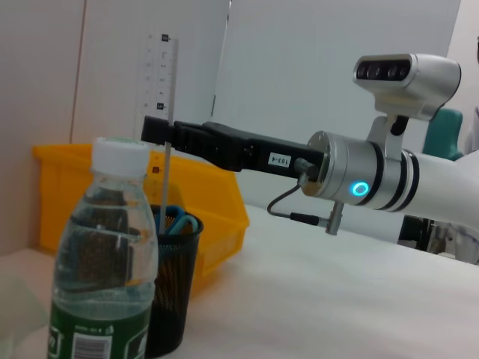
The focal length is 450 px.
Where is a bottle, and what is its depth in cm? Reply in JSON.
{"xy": [107, 256], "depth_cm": 25.5}
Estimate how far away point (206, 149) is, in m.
0.396
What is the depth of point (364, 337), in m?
0.458
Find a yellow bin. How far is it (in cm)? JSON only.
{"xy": [203, 188], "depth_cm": 57.1}
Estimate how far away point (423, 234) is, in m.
2.324
